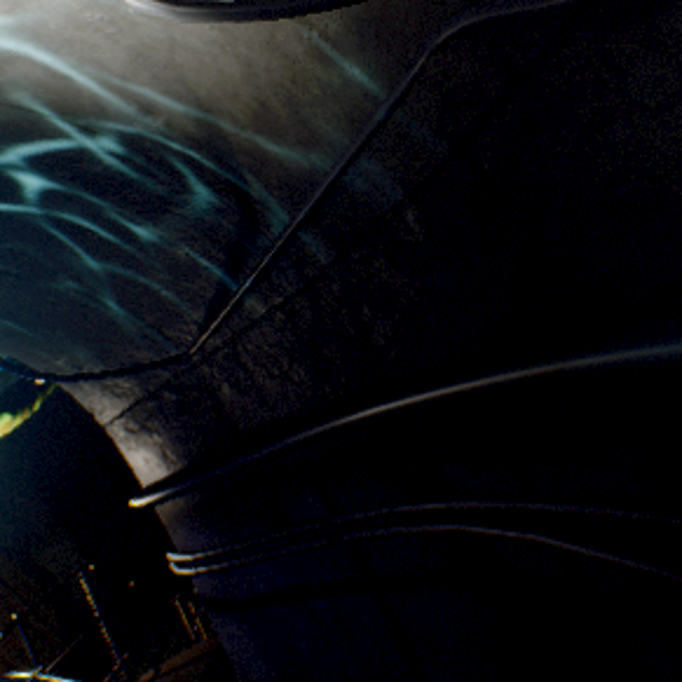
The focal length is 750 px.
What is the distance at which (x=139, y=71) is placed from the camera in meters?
2.61

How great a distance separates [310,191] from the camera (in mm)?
2756

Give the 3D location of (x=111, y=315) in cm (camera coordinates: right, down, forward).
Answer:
(-136, -22, 478)

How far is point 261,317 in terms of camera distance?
12.8ft

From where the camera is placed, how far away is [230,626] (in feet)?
19.1

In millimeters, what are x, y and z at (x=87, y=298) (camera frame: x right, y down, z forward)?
(-1493, -312, 4739)

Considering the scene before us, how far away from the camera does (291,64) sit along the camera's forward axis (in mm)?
2130

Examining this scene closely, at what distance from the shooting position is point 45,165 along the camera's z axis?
3587mm

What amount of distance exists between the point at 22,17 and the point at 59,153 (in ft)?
3.40

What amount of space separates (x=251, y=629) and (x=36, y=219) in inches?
119

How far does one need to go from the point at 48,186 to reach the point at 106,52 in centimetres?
136

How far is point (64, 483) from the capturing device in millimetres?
14985

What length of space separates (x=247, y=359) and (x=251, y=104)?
1.98 m

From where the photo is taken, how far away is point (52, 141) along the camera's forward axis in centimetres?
340

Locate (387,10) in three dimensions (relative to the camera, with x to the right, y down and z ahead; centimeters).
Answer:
(10, -76, 160)

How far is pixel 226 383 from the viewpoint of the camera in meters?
4.55
